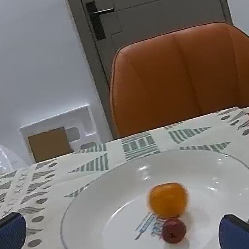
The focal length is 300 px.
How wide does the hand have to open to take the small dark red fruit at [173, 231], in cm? 2.4
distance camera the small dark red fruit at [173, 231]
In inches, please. 10.9
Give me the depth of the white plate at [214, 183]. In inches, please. 13.0
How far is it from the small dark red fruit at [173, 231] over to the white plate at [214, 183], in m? 0.086
